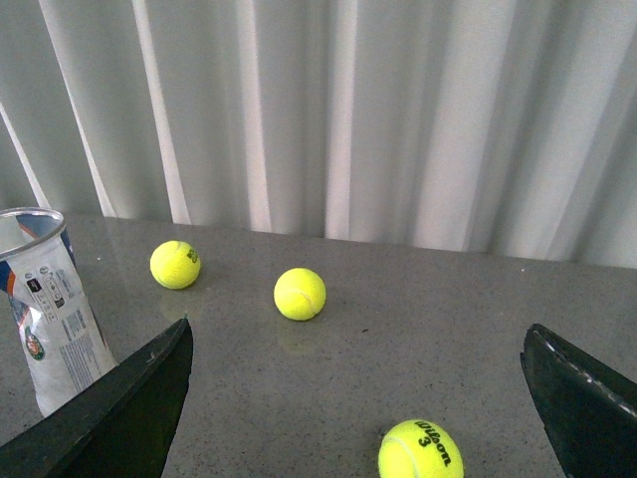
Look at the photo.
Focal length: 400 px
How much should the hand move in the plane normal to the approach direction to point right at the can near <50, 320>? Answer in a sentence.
The in-plane displacement from the gripper axis to the can near <50, 320> amounts to 8.6 in to the left and 5.3 in down.
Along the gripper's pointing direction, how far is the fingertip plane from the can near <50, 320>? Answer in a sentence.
In the gripper's forward direction, the gap from the tips to the can near <50, 320> measures 6.3 in.
